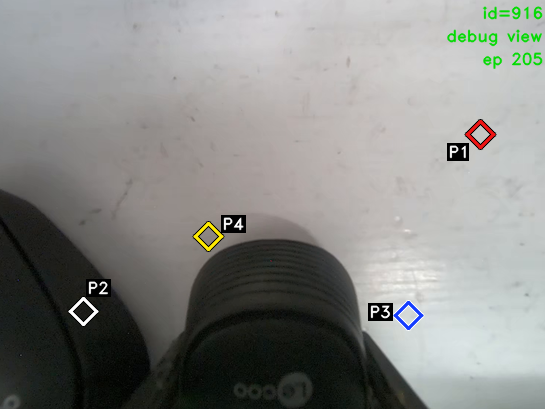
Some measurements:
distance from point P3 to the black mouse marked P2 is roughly 4.2 inches
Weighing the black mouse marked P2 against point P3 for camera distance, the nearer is the black mouse marked P2.
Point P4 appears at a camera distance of 3.5 inches.
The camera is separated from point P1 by 3.3 inches.
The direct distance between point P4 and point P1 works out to 3.9 inches.
